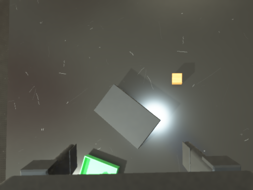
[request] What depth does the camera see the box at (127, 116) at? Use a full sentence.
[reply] In camera coordinates, the box at (127, 116) has a depth of 46.0 cm.
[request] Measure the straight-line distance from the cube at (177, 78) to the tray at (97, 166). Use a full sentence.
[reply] Between the cube at (177, 78) and the tray at (97, 166), the distance is 34.6 cm.
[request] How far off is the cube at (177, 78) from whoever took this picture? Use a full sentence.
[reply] The picture puts the cube at (177, 78) at a depth of 45.4 cm.
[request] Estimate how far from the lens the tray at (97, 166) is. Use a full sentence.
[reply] The camera is separated from the tray at (97, 166) by 50.0 cm.
